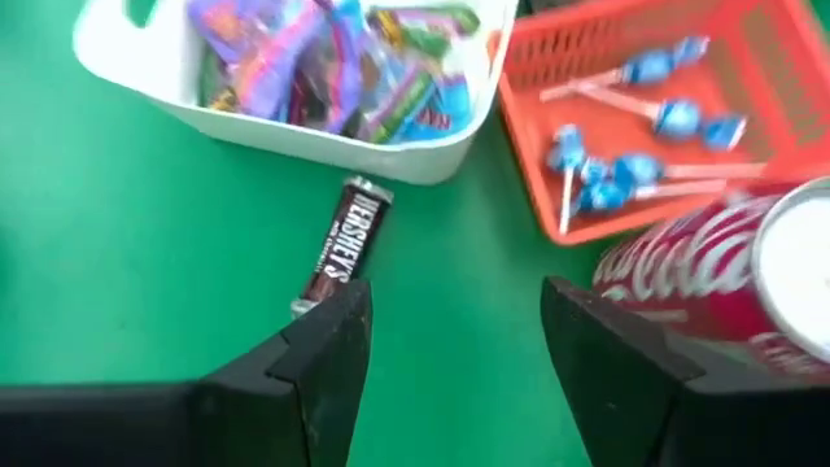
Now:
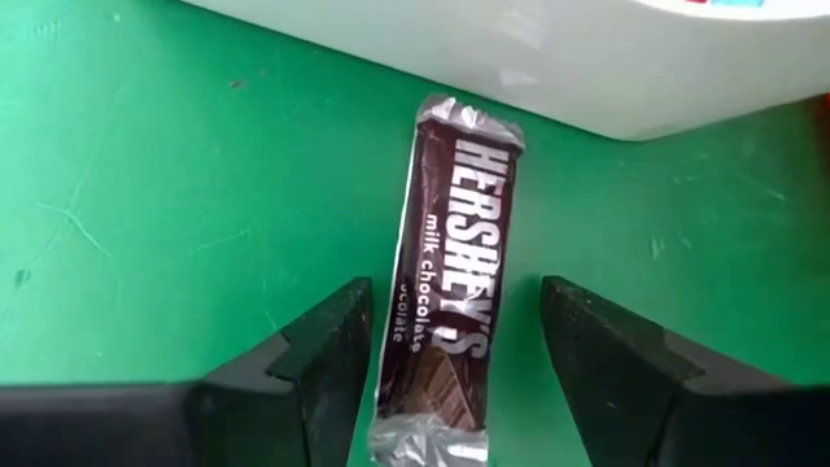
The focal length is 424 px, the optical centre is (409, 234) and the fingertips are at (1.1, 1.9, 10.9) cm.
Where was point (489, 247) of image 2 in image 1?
[360, 240]
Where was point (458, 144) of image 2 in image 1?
[356, 195]
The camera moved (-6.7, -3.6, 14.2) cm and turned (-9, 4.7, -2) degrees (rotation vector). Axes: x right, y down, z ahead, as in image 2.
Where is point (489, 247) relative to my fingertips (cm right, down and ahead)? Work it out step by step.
Match in image 1: (360, 240)
Lens distortion: small
Without the rotation = (360, 240) rotated by (9, -4.7, 2) degrees = (325, 170)
Disparity in x = 325 − 489 = -164 px
Pixels from centre = 325 − 409 = -84 px
Depth = (focal length × move right − pixels from centre × move ahead) ÷ disparity = (424 × (-6.7) − (-84) × 14.2) ÷ (-164) = (-2840.8 − (-1192.8)) ÷ (-164) = -1648 ÷ (-164) = 10.0 cm
Right of the camera = (x − centre x) × depth ÷ focal length = (489 − 409) × 10.0 ÷ 424 = 1.9 cm
Down from the camera = (y − centre y) × depth ÷ focal length = (247 − 234) × 10.0 ÷ 424 = 0.3 cm
Offset = (right, down, depth) − fingertips = (1.9, 0.3, 10.0) − (1.1, 1.9, 10.9) = (0.8, -1.6, -0.9) cm
If I closed now, would that point be between the fingertips? maybe
